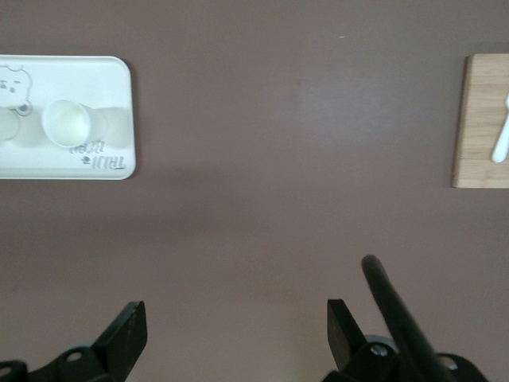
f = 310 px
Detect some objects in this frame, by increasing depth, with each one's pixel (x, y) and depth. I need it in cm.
1. white cup: [66, 122]; 53.8 cm
2. wooden cutting board: [486, 91]; 54.3 cm
3. white cup: [9, 123]; 54.8 cm
4. white tray: [28, 83]; 55.4 cm

